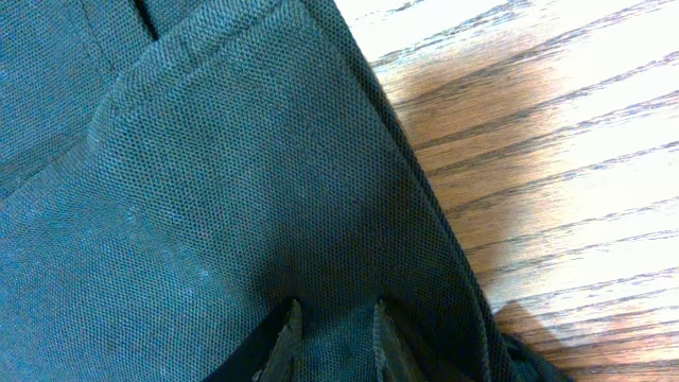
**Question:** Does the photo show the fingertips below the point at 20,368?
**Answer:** No.

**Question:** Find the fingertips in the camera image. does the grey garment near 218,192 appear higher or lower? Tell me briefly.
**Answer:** The grey garment near 218,192 is higher in the camera image.

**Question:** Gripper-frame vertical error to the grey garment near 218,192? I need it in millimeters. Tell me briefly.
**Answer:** Nudge it 33 mm up.

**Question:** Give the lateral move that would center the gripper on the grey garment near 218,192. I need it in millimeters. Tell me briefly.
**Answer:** 31 mm left, more or less.

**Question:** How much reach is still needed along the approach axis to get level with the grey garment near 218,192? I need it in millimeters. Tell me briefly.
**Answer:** I'd say 9 mm.

